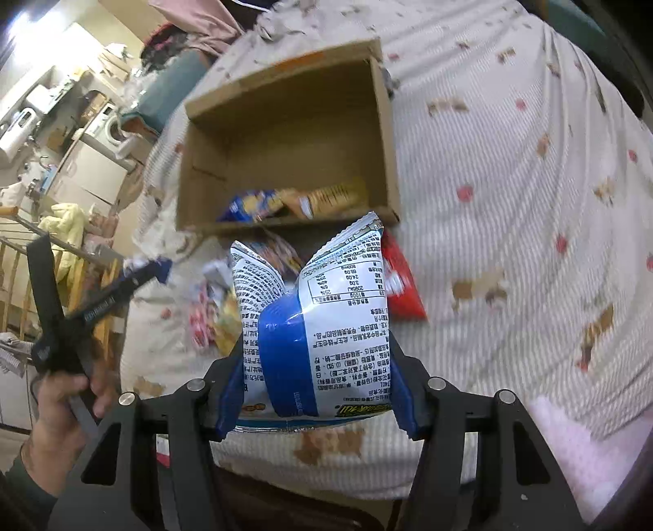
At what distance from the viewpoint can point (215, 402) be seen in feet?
0.226

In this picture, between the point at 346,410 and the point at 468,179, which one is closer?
the point at 346,410

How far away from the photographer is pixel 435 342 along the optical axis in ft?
0.724

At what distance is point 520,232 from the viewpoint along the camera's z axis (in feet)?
0.664

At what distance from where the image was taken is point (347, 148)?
0.312 meters

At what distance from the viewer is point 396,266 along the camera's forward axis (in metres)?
0.231

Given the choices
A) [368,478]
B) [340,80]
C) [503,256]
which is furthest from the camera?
[340,80]

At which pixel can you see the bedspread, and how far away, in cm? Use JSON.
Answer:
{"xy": [509, 205], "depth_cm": 21.6}

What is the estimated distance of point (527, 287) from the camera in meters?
0.188

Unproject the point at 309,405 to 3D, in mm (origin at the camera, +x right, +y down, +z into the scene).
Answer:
(-3, 54, 91)

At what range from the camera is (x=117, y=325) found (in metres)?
1.197

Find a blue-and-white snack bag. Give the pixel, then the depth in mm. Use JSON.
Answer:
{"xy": [309, 318], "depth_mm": 93}

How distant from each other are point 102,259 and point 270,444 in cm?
167.1

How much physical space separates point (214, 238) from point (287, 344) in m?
0.337

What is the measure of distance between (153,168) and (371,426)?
664 mm

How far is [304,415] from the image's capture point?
9.3cm

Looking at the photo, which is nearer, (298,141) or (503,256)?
(503,256)

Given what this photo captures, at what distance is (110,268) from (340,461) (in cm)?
171.0

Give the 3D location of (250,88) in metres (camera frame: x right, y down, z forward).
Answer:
(-0.084, -0.233, 0.251)
